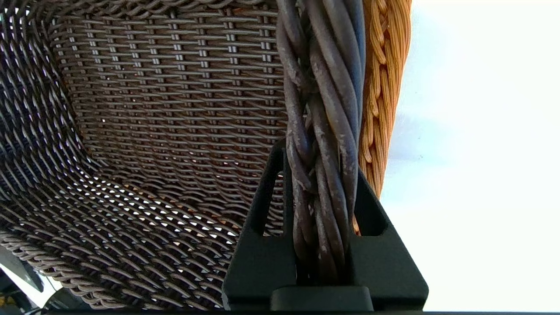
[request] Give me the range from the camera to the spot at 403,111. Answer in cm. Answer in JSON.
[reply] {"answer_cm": 24.9}
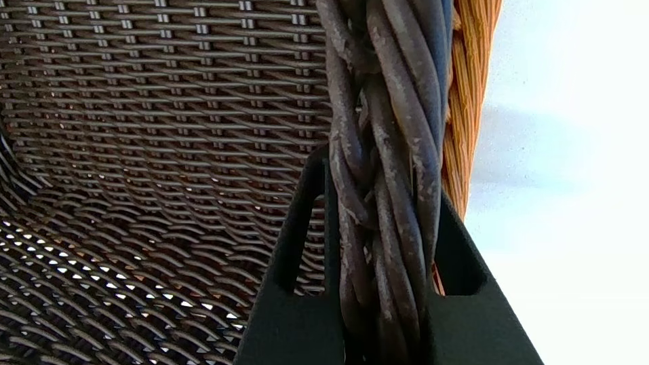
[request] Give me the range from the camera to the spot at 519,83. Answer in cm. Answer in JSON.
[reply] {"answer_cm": 22.7}
